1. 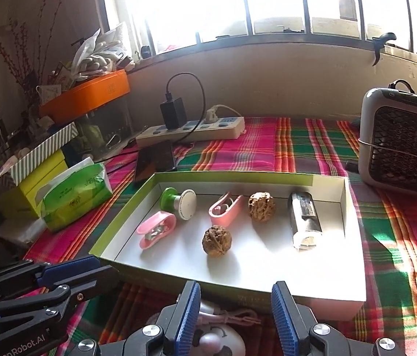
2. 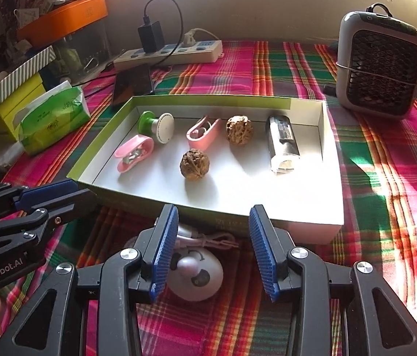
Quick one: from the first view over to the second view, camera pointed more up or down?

down

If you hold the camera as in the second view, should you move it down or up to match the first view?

up

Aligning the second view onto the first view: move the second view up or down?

down

